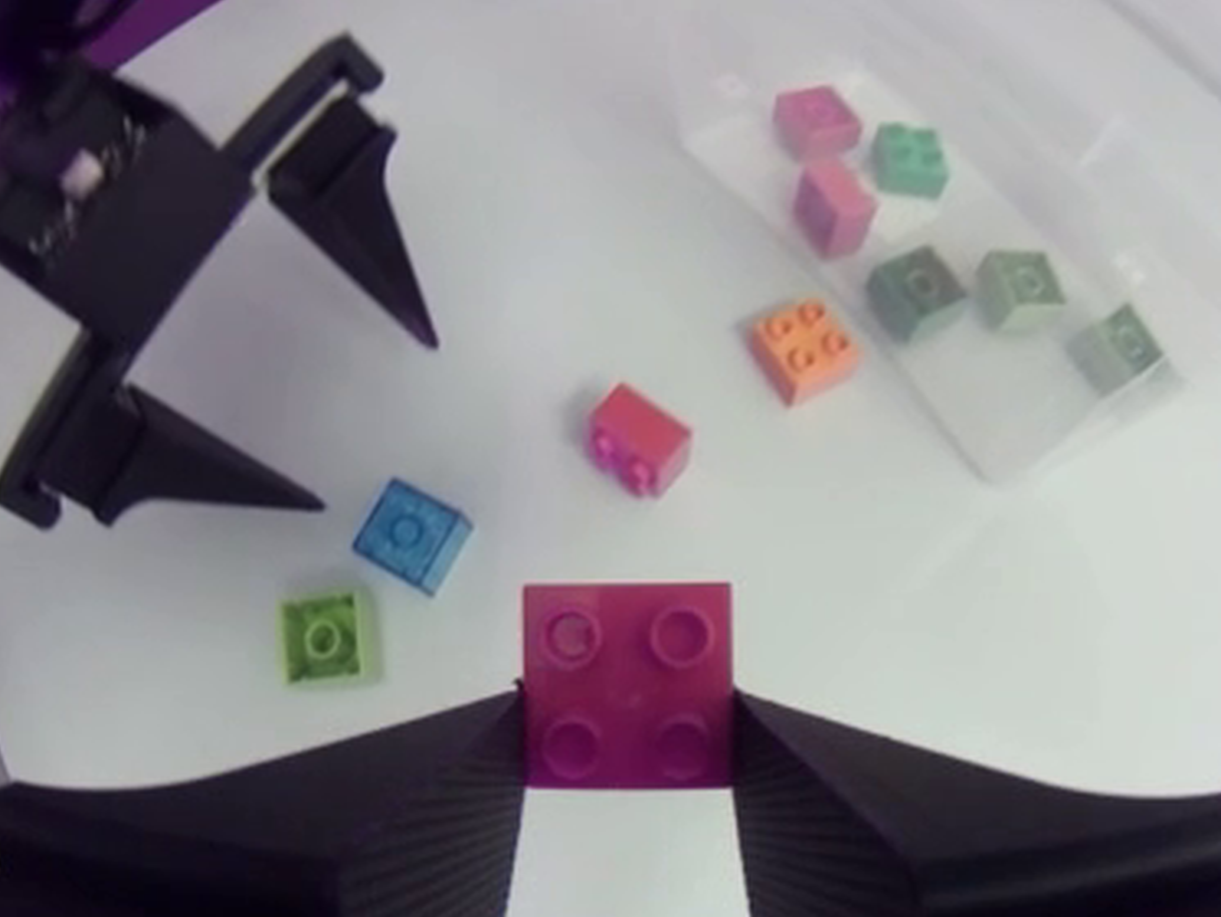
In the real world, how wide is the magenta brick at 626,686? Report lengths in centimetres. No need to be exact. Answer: 3 centimetres
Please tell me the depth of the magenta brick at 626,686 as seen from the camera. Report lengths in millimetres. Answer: 102 millimetres
